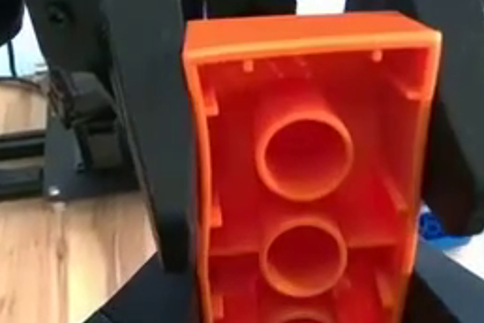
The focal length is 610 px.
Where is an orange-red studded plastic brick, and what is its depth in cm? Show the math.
Pixel: (312, 85)
Edges: (201, 224), (416, 219)
Size in pixels = √((416 − 201)² + (224 − 219)²) = 215 px
True size ≈ 3.0 cm
Depth = focal length × true size / size in pixels = 610 × 3.0 / 215 = 8.5 cm
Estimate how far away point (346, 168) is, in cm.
8.0
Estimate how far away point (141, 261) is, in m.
0.54
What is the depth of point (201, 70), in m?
0.08
